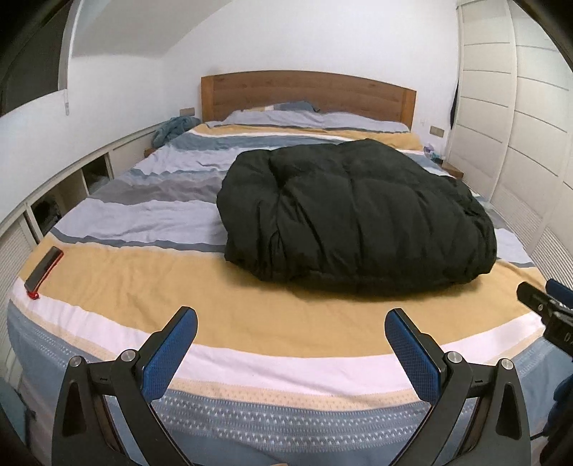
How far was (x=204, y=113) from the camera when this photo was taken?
1.57 m

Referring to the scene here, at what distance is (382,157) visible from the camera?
36.4 centimetres

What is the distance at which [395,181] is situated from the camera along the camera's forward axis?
0.32 metres

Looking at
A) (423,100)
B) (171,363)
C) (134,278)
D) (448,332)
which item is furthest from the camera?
(423,100)

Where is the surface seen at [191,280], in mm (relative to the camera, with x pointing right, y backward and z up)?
(-156, -321, -57)

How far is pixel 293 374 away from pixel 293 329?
62mm

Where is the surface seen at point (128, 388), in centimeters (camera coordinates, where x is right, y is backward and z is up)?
(-5.1, -4.4, -4.6)

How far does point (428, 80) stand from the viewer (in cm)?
120.8

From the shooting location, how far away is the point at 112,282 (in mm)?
301

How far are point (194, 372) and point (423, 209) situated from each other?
0.38 meters

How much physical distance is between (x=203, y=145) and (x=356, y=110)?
1219mm

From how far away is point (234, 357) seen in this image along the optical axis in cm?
22.9

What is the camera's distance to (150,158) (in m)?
0.81

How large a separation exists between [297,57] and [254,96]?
48.6cm

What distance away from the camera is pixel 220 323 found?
266 mm

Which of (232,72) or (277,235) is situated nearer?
(277,235)

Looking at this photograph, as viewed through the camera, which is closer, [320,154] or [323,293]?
[323,293]
